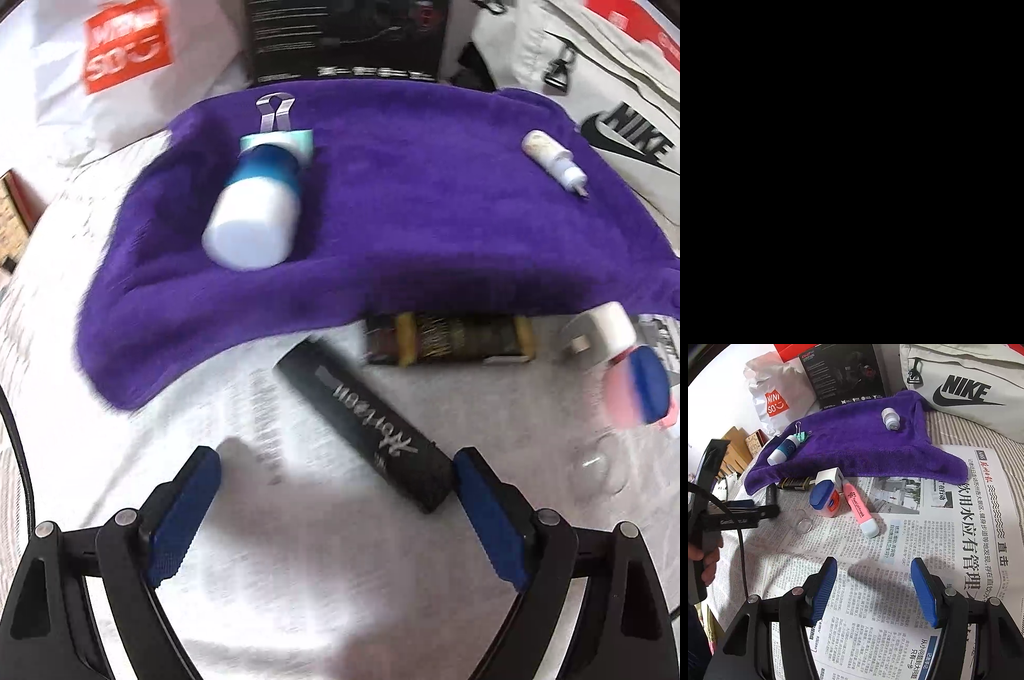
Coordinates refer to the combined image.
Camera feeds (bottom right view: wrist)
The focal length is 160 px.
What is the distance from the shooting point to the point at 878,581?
0.12 metres

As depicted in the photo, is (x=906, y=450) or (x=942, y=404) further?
(x=942, y=404)

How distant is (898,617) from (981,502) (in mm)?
142

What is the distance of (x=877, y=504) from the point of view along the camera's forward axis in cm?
17.6

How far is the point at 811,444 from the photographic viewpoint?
308 mm

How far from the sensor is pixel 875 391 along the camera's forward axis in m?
0.35

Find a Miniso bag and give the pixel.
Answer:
(775, 396)

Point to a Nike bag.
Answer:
(974, 388)

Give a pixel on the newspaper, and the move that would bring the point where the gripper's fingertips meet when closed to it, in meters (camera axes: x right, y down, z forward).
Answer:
[923, 525], offset (0.048, -0.031, 0.017)

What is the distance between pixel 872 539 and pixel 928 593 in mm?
88

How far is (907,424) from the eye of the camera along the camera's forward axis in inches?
9.60

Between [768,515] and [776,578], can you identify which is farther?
[768,515]

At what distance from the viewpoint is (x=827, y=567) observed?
103 mm

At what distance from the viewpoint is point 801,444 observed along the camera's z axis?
1.084 feet

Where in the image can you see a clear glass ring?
(803, 524)

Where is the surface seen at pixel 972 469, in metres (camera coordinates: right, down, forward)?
(0.143, -0.056, 0.154)

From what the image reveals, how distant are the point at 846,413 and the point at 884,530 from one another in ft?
1.01

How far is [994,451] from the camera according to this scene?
150mm

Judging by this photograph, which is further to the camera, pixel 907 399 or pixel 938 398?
pixel 907 399

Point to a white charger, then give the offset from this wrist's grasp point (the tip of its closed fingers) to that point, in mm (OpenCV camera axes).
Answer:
(830, 476), offset (-48, -87, 64)

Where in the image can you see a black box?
(845, 373)

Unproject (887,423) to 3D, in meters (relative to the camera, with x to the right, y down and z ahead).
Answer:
(0.049, -0.147, 0.231)

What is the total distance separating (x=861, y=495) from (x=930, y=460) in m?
0.09
